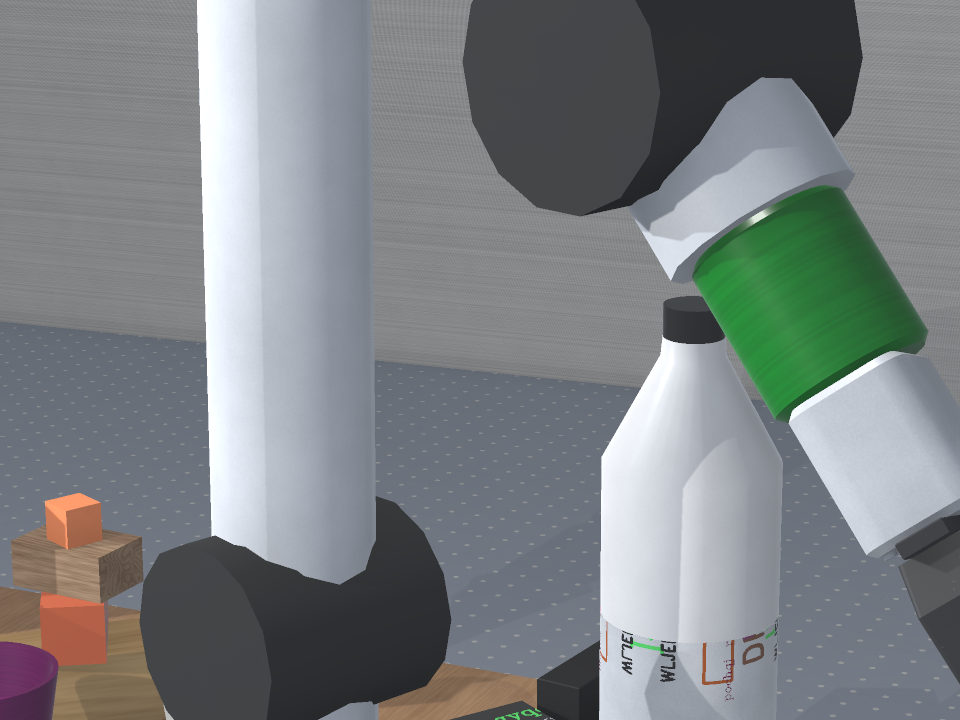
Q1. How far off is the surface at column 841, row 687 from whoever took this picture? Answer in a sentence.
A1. The camera is separated from the surface at column 841, row 687 by 3.36 metres.

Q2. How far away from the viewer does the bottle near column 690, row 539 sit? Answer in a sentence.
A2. The range from the camera to the bottle near column 690, row 539 is 1.25 metres.

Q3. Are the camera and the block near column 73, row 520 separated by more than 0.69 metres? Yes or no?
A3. yes

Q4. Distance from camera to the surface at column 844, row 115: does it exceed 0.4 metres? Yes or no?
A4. yes

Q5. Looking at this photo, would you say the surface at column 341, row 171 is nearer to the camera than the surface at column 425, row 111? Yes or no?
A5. yes

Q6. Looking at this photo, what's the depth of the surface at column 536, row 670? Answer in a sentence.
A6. The surface at column 536, row 670 has a depth from the camera of 3.42 metres.

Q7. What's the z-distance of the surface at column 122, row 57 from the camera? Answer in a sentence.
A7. Relative to the camera, the surface at column 122, row 57 sits at a depth of 4.88 metres.

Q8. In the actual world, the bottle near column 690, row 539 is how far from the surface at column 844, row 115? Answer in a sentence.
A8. The distance separating the bottle near column 690, row 539 and the surface at column 844, row 115 is roughly 0.36 metres.

